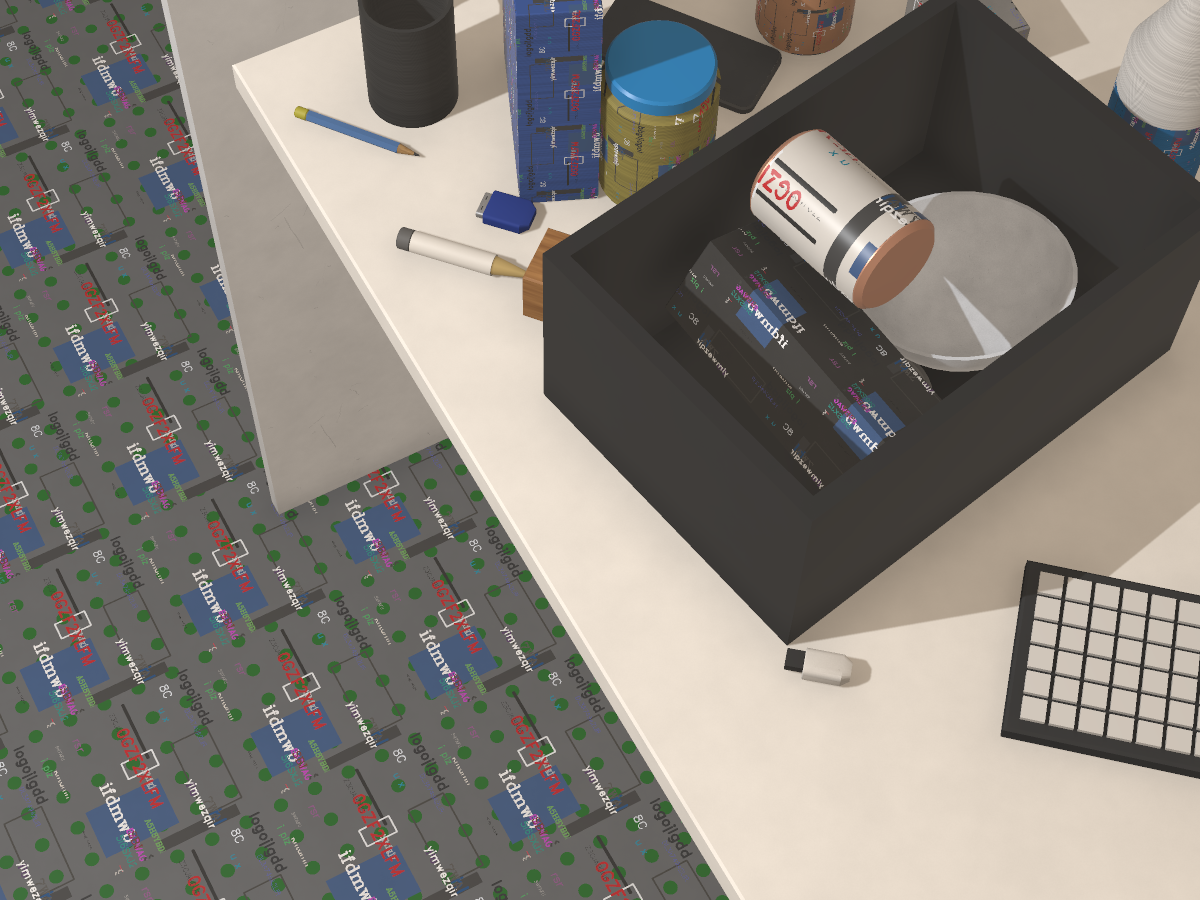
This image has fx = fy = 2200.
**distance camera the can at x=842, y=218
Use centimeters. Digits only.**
144

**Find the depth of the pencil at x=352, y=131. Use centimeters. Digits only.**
169

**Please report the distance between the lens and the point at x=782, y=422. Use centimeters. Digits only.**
150

